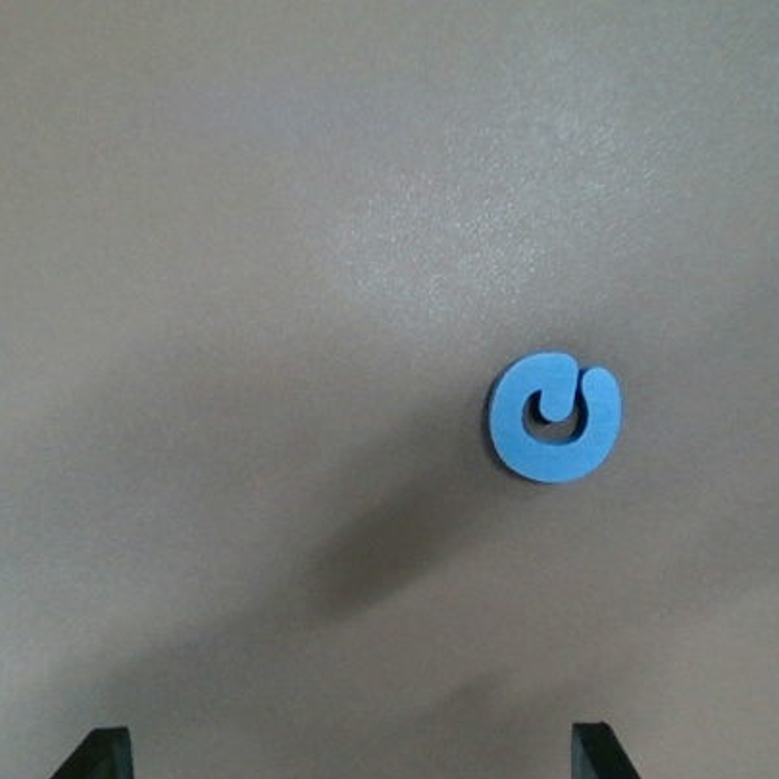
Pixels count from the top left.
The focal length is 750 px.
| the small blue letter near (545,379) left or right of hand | Right |
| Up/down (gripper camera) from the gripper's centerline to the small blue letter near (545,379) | Up |
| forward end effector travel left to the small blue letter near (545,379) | 23 millimeters |
